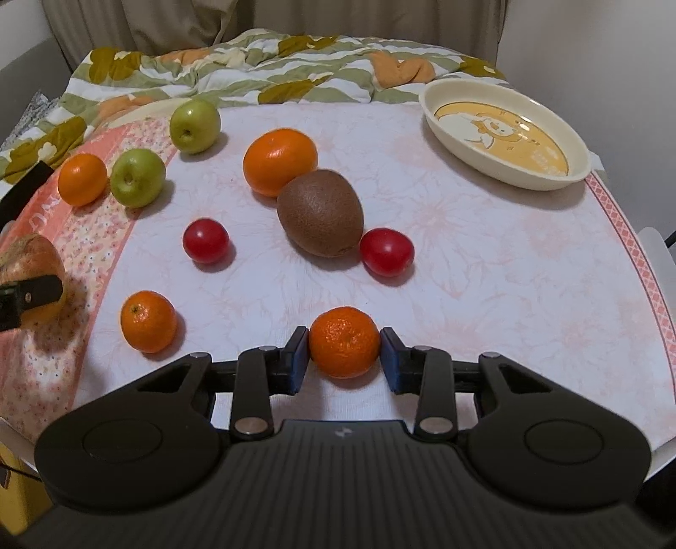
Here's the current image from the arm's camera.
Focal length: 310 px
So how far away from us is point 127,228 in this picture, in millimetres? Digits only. 229
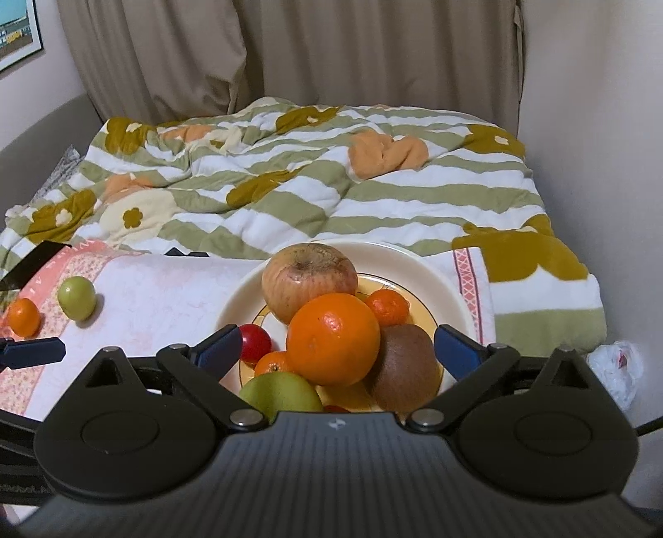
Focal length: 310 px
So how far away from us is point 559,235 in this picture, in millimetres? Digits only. 757
